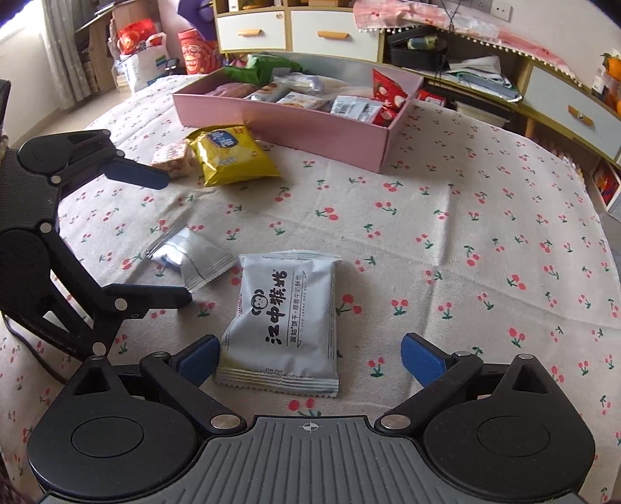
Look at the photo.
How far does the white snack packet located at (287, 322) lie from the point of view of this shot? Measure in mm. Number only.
144
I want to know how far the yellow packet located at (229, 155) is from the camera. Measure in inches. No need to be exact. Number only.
8
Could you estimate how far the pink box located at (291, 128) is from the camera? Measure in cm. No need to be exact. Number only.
24
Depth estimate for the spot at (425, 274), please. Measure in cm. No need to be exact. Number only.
17
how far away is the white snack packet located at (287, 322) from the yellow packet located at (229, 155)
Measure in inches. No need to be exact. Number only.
6
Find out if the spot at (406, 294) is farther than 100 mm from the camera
yes
